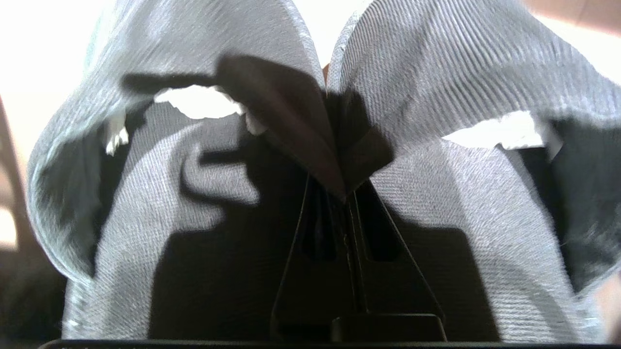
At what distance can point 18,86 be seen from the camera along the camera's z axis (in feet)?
1.192

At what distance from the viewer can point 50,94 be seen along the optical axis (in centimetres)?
36.9

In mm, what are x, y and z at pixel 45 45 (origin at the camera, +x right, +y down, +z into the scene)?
(-297, -146, 349)

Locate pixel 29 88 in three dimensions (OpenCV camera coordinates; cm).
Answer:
(-33.0, -10.1, 36.5)

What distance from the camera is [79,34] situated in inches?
13.67

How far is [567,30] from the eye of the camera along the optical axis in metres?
0.378

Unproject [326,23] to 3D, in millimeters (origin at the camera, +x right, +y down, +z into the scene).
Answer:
(19, -174, 358)

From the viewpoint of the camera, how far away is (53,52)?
0.352 meters

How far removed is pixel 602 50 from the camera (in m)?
0.390

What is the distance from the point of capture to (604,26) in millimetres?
380

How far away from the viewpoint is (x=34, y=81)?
36.2 cm

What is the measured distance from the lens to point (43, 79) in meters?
0.362
